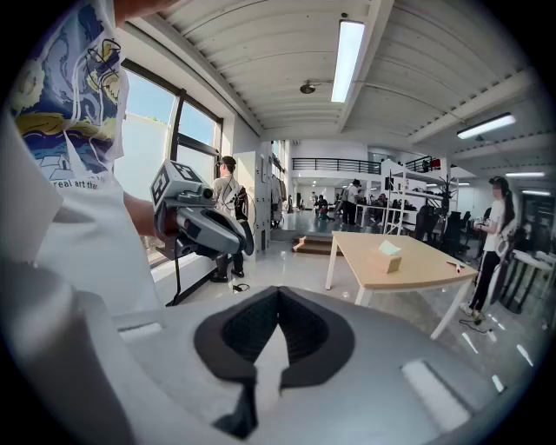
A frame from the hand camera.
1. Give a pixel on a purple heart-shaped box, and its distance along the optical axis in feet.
There isn't a purple heart-shaped box in this view.
